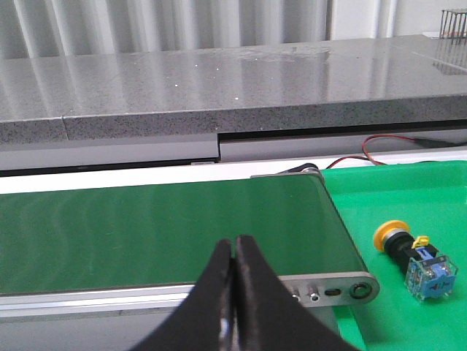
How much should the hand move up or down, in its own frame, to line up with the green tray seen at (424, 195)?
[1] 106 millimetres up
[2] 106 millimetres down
2
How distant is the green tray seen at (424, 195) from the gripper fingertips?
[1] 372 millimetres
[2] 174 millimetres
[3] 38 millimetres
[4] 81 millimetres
1
